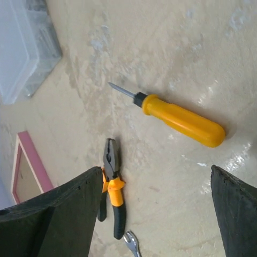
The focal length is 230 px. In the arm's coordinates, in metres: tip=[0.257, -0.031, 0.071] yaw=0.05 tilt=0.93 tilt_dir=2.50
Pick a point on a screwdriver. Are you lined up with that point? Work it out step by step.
Screwdriver: at (186, 121)
Spot straight below the gripper: (205, 151)
Error right in the picture: about -0.008 m
Error up in the picture: about 0.026 m
Picture right, in the arm's axes = (cos(yaw), sin(yaw)) = (cos(0.05), sin(0.05)) = (0.999, 0.050)
Picture up, in the arm's axes = (-sin(yaw), cos(yaw)) = (-0.050, 0.999)
Move = error right * picture right + error up * picture up = -0.008 * (0.999, 0.050) + 0.026 * (-0.050, 0.999) = (-0.009, 0.026) m
Goal = tip + move = (0.257, -0.031) + (-0.009, 0.026) = (0.248, -0.005) m
Length of the move = sqrt((-0.009)^2 + 0.026^2) = 0.028 m
Lined up (within 0.02 m)? 0.028 >= 0.02, so no
